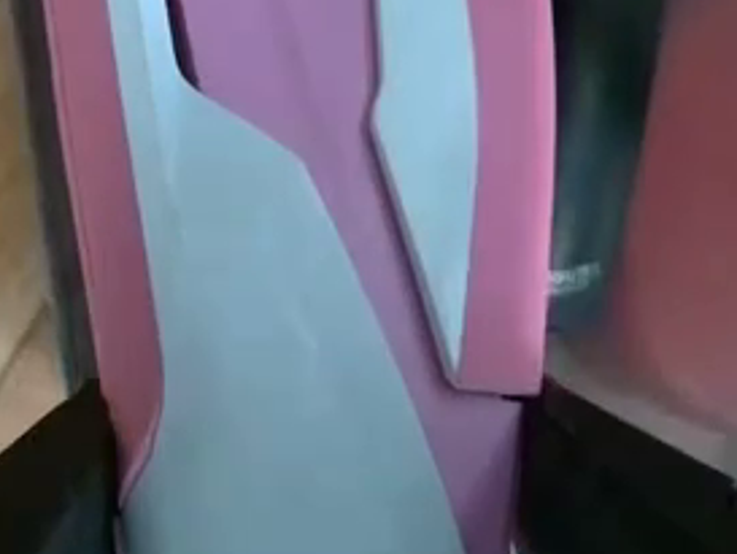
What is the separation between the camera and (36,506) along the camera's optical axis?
6.9 centimetres

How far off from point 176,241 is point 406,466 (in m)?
0.03

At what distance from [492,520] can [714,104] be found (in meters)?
0.17

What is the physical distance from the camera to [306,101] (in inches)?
3.46

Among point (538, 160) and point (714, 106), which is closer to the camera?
point (538, 160)

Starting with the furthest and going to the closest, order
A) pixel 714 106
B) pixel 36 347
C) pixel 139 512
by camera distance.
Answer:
pixel 714 106 → pixel 36 347 → pixel 139 512

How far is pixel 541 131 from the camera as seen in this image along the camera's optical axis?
0.09 metres

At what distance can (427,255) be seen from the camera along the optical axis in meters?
0.09

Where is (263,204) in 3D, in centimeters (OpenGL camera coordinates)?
(-1.1, 0.7, -8.8)

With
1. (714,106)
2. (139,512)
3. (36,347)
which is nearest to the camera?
(139,512)

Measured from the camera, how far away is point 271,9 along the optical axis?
3.41 inches

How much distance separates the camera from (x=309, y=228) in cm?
8.8

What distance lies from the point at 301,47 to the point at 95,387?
1.78 inches

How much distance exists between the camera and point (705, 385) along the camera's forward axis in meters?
0.25

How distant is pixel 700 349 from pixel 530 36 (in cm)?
17.1

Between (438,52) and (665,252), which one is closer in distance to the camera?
(438,52)

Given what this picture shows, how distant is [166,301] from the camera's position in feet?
0.28

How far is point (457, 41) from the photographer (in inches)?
3.54

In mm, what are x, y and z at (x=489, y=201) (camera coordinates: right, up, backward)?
(12, 8, -92)

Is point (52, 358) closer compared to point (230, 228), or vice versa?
point (230, 228)

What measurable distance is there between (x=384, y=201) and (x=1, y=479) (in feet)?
0.15

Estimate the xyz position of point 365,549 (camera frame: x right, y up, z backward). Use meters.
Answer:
(-0.001, -0.028, -0.090)
